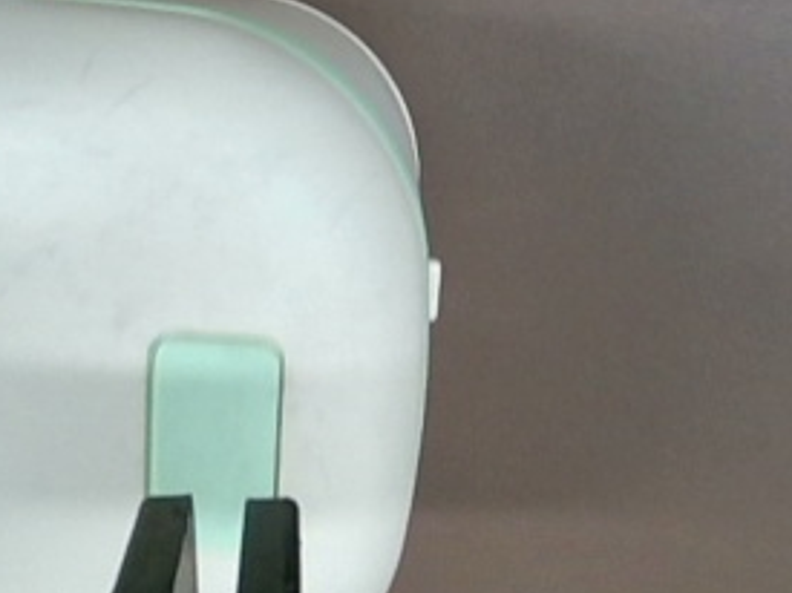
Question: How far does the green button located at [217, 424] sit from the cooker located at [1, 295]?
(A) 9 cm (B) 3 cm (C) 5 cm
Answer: (C)

